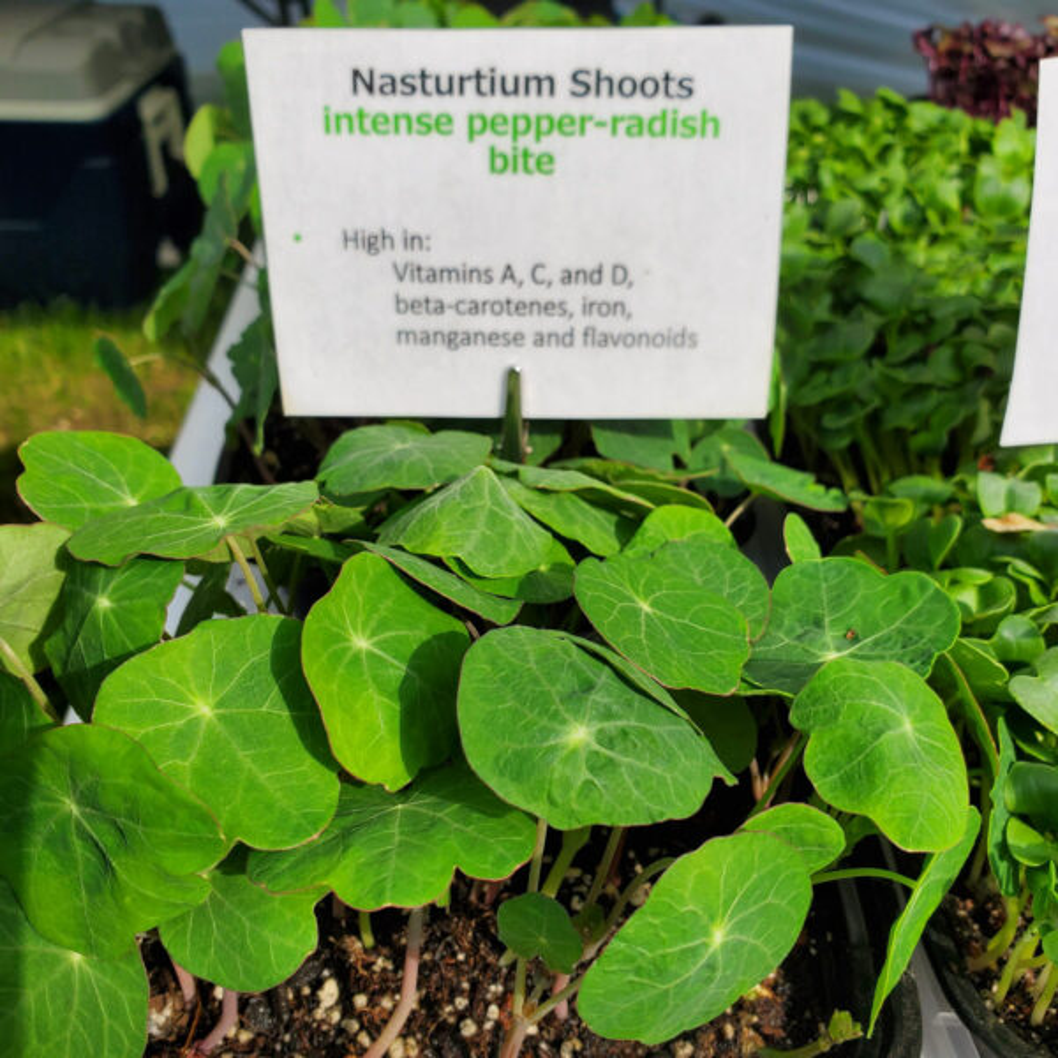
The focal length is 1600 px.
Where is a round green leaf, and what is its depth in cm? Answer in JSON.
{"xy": [406, 843], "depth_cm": 29.3}
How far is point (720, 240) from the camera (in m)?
0.360
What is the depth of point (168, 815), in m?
0.279
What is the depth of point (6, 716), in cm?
30.7
